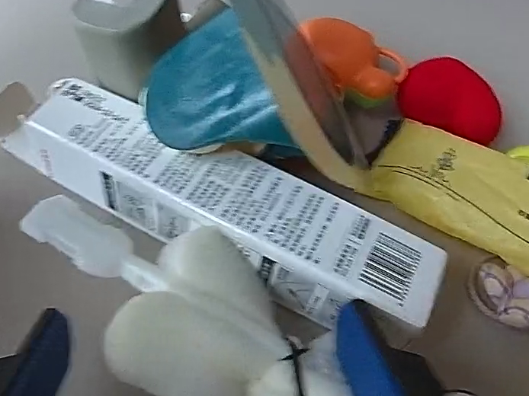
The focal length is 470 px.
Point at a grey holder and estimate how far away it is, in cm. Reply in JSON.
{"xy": [126, 40], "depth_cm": 13.7}
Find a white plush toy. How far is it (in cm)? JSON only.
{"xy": [194, 345], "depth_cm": 10.9}
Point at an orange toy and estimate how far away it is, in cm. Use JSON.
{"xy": [347, 55], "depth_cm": 17.3}
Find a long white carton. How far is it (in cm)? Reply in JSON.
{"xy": [225, 208], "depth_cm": 13.1}
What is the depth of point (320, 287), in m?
0.123
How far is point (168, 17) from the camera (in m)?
0.139
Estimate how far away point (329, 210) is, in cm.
13.1
